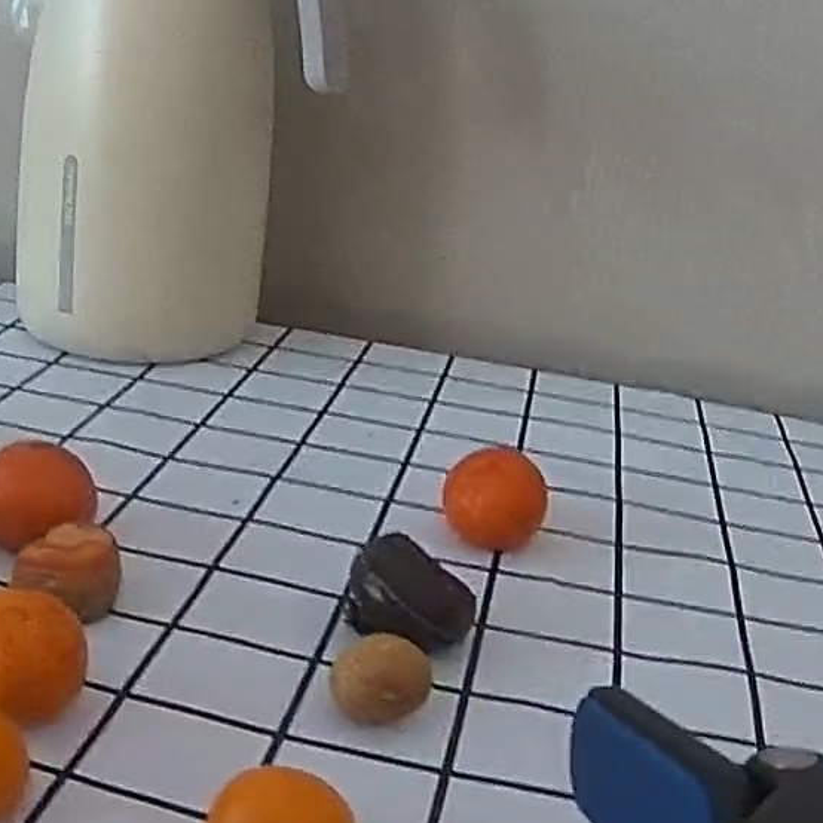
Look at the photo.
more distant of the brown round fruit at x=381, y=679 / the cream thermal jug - The cream thermal jug
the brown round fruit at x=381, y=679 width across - 2.7 cm
